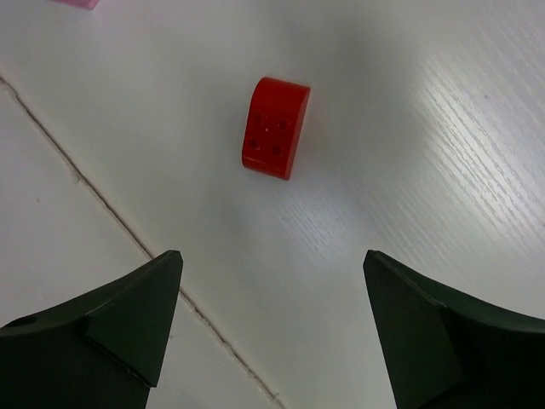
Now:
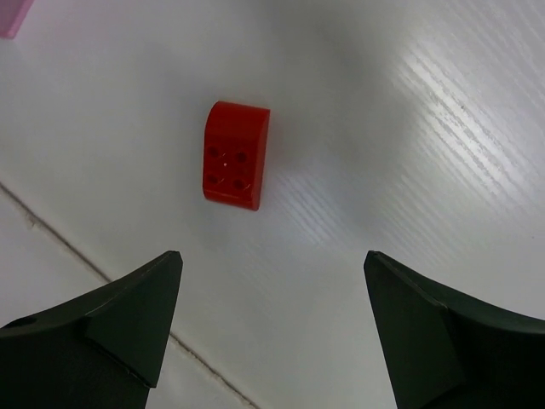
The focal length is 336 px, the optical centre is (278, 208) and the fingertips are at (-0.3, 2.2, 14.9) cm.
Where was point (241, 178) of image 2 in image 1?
[280, 144]
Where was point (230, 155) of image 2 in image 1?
[272, 122]
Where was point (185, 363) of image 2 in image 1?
[199, 328]
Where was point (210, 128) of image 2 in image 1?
[256, 99]
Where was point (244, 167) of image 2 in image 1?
[283, 134]
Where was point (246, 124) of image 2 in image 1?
[288, 98]
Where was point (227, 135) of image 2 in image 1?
[270, 106]
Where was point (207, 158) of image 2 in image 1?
[250, 123]
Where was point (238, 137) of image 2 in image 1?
[281, 107]
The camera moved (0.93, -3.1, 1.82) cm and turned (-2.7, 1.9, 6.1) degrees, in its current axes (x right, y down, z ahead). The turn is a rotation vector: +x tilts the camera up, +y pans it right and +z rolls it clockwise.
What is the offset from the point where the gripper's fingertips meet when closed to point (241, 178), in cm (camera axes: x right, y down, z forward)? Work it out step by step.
In image 1: (280, 144)
Lens distortion: small
With the camera's turn undone = (280, 144) rotated by (2.7, -1.9, -6.1) degrees = (261, 128)
Parallax in y = 128 - 178 = -50 px
Pixels from centre = 128 - 208 = -80 px
Depth = (focal length × move down - pixels from centre × move ahead) / parallax = (336 × (-3.1) - (-80) × 1.82) / (-50) = (-1041.6 - (-145.6)) / (-50) = -896 / (-50) = 17.9 cm
Right of the camera = (x - centre x) × depth / focal length = (241 - 278) × 17.9 / 336 = -2.0 cm
Down from the camera = (y - centre y) × depth / focal length = (178 - 208) × 17.9 / 336 = -1.6 cm
Offset = (right, down, depth) - fingertips = (-2.0, -1.6, 17.9) - (-0.3, 2.2, 14.9) = (-1.7, -3.8, 3.0) cm
Between the fingers? no
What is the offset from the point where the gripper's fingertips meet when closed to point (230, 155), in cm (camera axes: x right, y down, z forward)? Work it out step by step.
In image 1: (272, 122)
Lens distortion: small
With the camera's turn undone = (272, 122) rotated by (2.7, -1.9, -6.1) degrees = (251, 107)
Parallax in y = 107 - 155 = -48 px
Pixels from centre = 107 - 208 = -101 px
Depth = (focal length × move down - pixels from centre × move ahead) / parallax = (336 × (-3.1) - (-101) × 1.82) / (-48) = (-1041.6 - (-183.82)) / (-48) = -857.78 / (-48) = 17.9 cm
Right of the camera = (x - centre x) × depth / focal length = (230 - 278) × 17.9 / 336 = -2.6 cm
Down from the camera = (y - centre y) × depth / focal length = (155 - 208) × 17.9 / 336 = -2.8 cm
Offset = (right, down, depth) - fingertips = (-2.6, -2.8, 17.9) - (-0.3, 2.2, 14.9) = (-2.3, -5.0, 3.0) cm
Between the fingers? no
